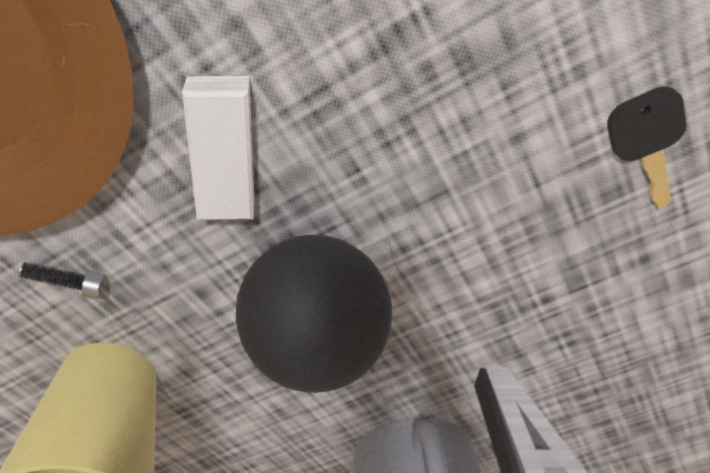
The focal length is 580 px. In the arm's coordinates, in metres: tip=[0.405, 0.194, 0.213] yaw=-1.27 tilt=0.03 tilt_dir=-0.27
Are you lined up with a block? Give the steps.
Block: pixel (220, 145)
Where the gripper would land: (254, 109)
Gap right in the image ≈ -0.012 m
Gap up in the image ≈ -0.007 m
Image right, in the arm's axes = (cos(yaw), sin(yaw)) = (cos(-1.27), sin(-1.27)) = (0.296, -0.955)
Image up, in the arm's axes = (-sin(yaw), cos(yaw)) = (0.955, 0.296)
Move = gap right × image right + gap up × image up = -0.012 × (0.296, -0.955) + (-0.007) × (0.955, 0.296) = (-0.010, 0.009) m
Target = tip + move = (0.405, 0.194) + (-0.010, 0.009) = (0.395, 0.203) m
Distance to move = √((-0.010)² + 0.009²) = 0.013 m
Lined up (within 0.02 m)? 0.013 < 0.02, so yes
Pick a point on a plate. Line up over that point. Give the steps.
Plate: pixel (3, 117)
Where the gripper would land: (254, 109)
Gap right in the image ≈ -0.096 m
Gap up in the image ≈ -0.002 m
Image right, in the arm's axes = (cos(yaw), sin(yaw)) = (cos(-1.27), sin(-1.27)) = (0.296, -0.955)
Image up, in the arm's axes = (-sin(yaw), cos(yaw)) = (0.955, 0.296)
Move = gap right × image right + gap up × image up = -0.096 × (0.296, -0.955) + (-0.002) × (0.955, 0.296) = (-0.030, 0.091) m
Target = tip + move = (0.405, 0.194) + (-0.030, 0.091) = (0.375, 0.285) m
Distance to move = √((-0.030)² + 0.091²) = 0.096 m
Already lined up (within 0.02 m)? 0.096 ≥ 0.02, so no
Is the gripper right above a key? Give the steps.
Key: pixel (649, 134)
Where the gripper would land: (254, 109)
Gap right in the image ≈ 0.159 m
Gap up in the image ≈ -0.010 m
Image right, in the arm's axes = (cos(yaw), sin(yaw)) = (cos(-1.27), sin(-1.27)) = (0.296, -0.955)
Image up, in the arm's axes = (-sin(yaw), cos(yaw)) = (0.955, 0.296)
Move = gap right × image right + gap up × image up = 0.159 × (0.296, -0.955) + (-0.010) × (0.955, 0.296) = (0.038, -0.155) m
Target = tip + move = (0.405, 0.194) + (0.038, -0.155) = (0.443, 0.039) m
Distance to move = √(0.038² + (-0.155)²) = 0.160 m
Lined up (within 0.02 m)? 0.160 ≥ 0.02, so no
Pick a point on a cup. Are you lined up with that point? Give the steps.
Cup: pixel (92, 417)
Where the gripper would land: (254, 109)
Gap right in the image ≈ -0.075 m
Gap up in the image ≈ -0.127 m
Image right, in the arm's axes = (cos(yaw), sin(yaw)) = (cos(-1.27), sin(-1.27)) = (0.296, -0.955)
Image up, in the arm's axes = (-sin(yaw), cos(yaw)) = (0.955, 0.296)
Move = gap right × image right + gap up × image up = -0.075 × (0.296, -0.955) + (-0.127) × (0.955, 0.296) = (-0.143, 0.034) m
Target = tip + move = (0.405, 0.194) + (-0.143, 0.034) = (0.262, 0.228) m
Distance to move = √((-0.143)² + 0.034²) = 0.147 m
Lined up (within 0.02 m)? 0.147 ≥ 0.02, so no
